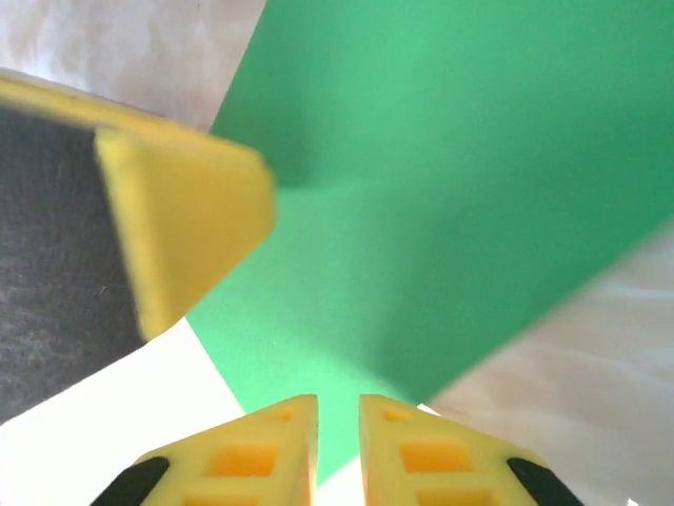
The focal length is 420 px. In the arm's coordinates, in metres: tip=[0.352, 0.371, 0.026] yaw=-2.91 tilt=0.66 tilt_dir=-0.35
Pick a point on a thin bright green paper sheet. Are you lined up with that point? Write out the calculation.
Thin bright green paper sheet: pixel (469, 153)
Spot straight below the gripper: (371, 390)
Offset right in the picture ≈ 0.024 m
Offset up in the picture ≈ 0.057 m
Picture right, in the arm's axes = (cos(yaw), sin(yaw)) = (cos(-2.91), sin(-2.91)) = (-0.973, -0.230)
Picture up, in the arm's axes = (-sin(yaw), cos(yaw)) = (0.230, -0.973)
Move = offset right * picture right + offset up * picture up = 0.024 * (-0.973, -0.230) + 0.057 * (0.230, -0.973) = (-0.010, -0.061) m
New position = tip + move = (0.352, 0.371) + (-0.010, -0.061) = (0.342, 0.310) m
Length of the move = sqrt((-0.010)^2 + (-0.061)^2) = 0.062 m
Lined up (within 0.02 m)? 0.062 >= 0.02, so no
